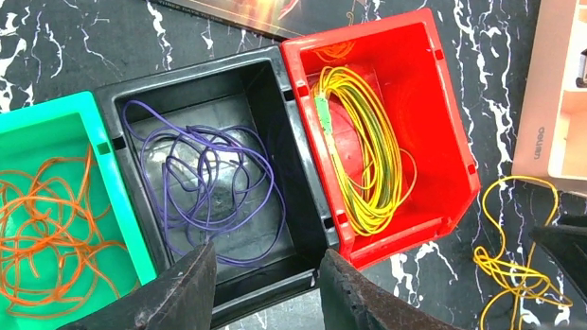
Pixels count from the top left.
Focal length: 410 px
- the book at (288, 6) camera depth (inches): 13
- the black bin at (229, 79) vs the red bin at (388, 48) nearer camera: black bin
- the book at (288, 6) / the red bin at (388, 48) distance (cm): 9
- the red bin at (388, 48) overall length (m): 0.18
